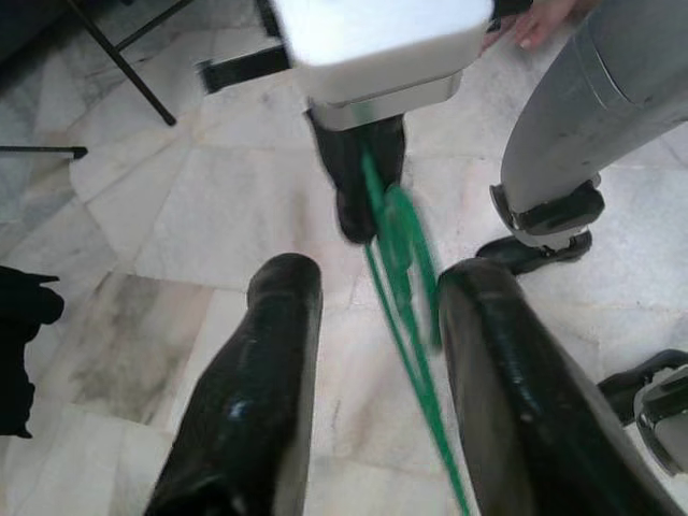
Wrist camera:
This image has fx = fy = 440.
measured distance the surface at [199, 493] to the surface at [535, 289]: 0.75 m
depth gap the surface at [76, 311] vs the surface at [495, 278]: 0.93 m
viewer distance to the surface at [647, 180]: 0.73 m
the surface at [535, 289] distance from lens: 0.73 m
